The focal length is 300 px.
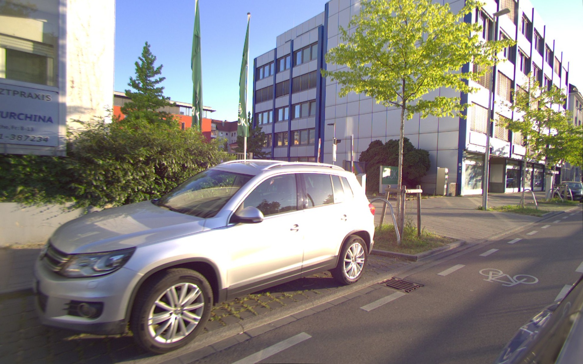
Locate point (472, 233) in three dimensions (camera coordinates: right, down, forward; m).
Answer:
(4.97, 1.41, 8.11)

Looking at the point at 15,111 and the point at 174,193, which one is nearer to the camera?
the point at 174,193

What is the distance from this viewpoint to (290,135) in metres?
39.1

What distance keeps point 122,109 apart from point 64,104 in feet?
48.5

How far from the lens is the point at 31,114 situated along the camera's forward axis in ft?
17.4

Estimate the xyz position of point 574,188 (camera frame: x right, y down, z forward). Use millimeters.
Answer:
(19665, 659, 20674)

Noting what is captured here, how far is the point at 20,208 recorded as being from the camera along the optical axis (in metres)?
4.87

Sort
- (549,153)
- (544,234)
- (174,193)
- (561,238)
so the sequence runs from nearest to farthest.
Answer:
1. (174,193)
2. (561,238)
3. (544,234)
4. (549,153)

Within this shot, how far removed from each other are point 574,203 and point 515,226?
1418cm

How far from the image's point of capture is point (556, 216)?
12.4m

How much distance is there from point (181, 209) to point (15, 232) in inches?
157

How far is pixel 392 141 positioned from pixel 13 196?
19777 mm

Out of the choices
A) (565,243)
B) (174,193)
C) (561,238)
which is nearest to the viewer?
(174,193)

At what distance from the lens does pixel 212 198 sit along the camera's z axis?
340 centimetres

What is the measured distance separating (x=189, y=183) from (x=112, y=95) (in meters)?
4.92

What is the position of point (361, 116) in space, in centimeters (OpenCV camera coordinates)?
(657, -531, 2697)

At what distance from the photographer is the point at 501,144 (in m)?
24.8

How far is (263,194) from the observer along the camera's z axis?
14.4 ft

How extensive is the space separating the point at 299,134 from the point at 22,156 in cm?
3367

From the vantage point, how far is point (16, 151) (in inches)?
206

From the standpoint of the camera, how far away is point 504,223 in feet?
32.6

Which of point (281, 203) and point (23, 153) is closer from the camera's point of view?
point (281, 203)

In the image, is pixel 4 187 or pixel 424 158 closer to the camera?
pixel 4 187
